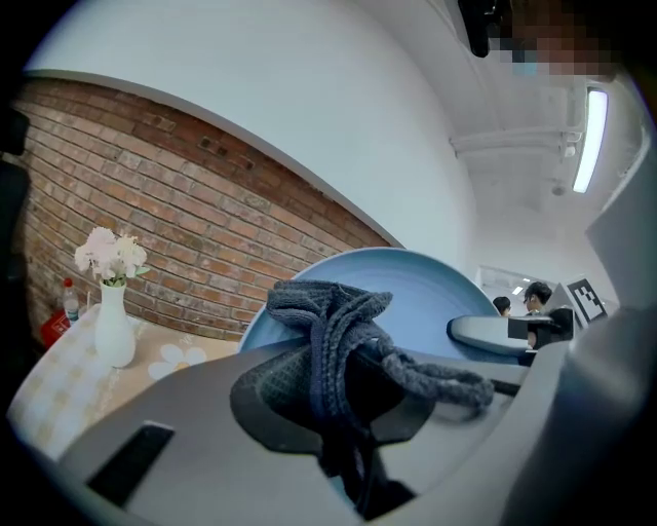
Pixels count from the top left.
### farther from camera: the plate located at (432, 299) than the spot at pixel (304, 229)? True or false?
False

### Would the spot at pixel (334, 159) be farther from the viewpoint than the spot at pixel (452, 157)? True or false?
False

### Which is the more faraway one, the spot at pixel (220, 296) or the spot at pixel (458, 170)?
spot at pixel (458, 170)

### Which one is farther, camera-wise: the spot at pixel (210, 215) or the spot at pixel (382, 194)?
spot at pixel (382, 194)

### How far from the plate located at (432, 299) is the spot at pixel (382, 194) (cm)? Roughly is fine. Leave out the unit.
74

